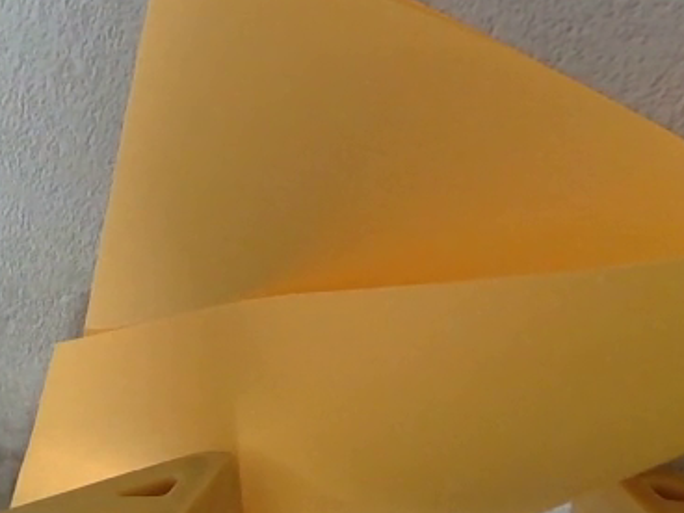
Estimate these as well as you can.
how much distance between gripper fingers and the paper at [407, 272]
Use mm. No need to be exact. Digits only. 32
